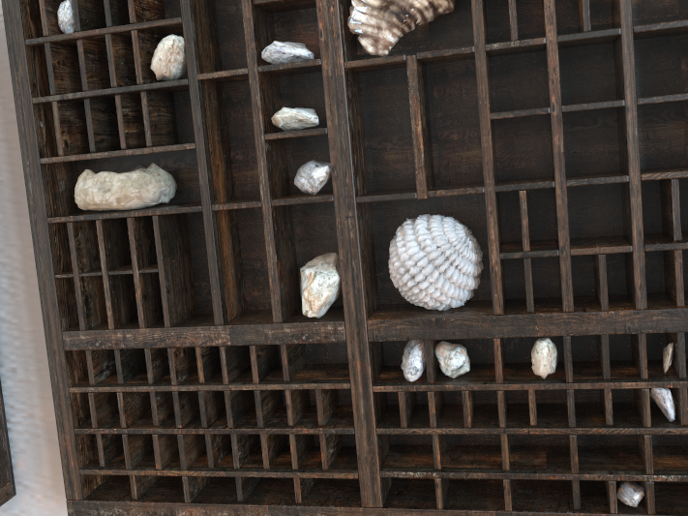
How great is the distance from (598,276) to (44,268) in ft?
1.25

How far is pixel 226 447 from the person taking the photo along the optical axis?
64 cm

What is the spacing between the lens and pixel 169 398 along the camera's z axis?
635 mm

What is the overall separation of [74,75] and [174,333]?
20 cm

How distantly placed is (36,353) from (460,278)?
0.36 m

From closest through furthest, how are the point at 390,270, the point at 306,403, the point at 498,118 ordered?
the point at 498,118 → the point at 390,270 → the point at 306,403

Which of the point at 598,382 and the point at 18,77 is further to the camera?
the point at 18,77

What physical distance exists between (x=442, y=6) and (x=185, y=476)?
37 cm

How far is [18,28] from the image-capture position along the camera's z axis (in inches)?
23.1

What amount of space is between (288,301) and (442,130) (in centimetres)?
16

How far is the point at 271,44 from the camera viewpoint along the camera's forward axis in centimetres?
56

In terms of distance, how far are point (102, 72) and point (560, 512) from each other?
43cm

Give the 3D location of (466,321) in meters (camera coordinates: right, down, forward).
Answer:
(0.08, 0.04, 0.55)

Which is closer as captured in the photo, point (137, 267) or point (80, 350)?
point (137, 267)

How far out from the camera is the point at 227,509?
23.9 inches

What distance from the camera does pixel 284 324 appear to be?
1.90 feet

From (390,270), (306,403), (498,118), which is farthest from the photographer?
(306,403)

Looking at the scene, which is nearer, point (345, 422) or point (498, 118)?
point (498, 118)

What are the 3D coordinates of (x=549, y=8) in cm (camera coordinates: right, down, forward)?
(12, -15, 51)

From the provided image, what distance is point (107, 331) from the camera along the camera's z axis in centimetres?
61

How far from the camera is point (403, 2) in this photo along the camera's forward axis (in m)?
0.54

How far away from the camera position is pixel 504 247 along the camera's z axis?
1.86 ft

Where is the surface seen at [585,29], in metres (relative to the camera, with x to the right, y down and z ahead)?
(0.14, -0.14, 0.52)
